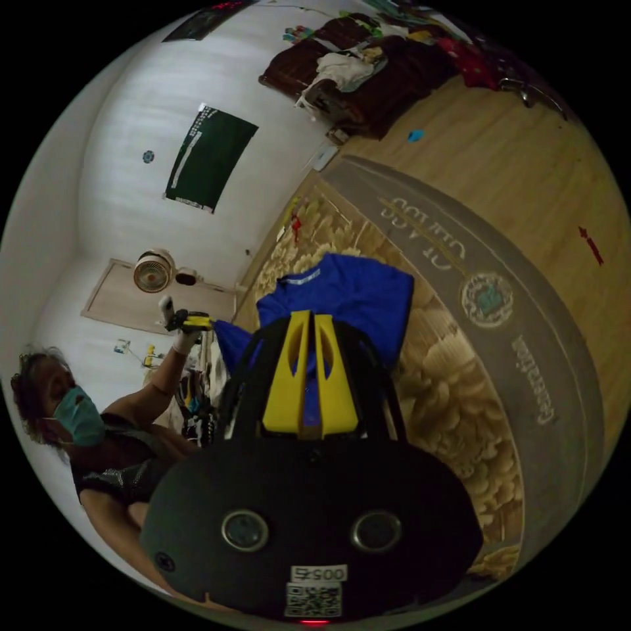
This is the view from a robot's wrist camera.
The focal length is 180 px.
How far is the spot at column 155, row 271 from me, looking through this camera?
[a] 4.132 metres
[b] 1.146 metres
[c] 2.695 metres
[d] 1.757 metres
[b] 1.146 metres
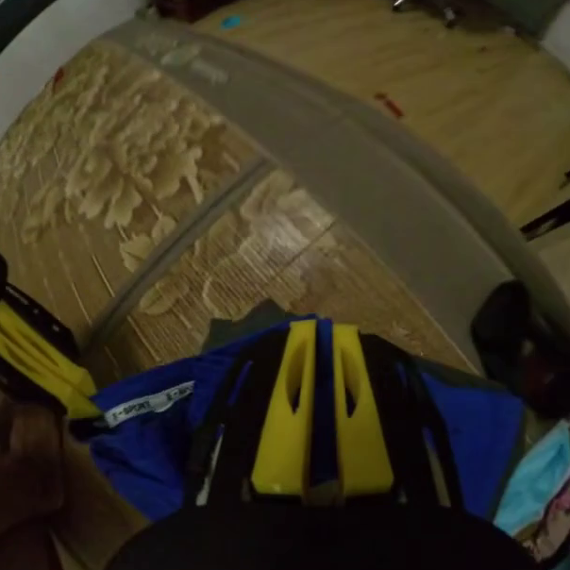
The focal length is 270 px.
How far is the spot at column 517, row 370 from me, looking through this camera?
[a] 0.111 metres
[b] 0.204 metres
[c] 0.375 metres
[b] 0.204 metres
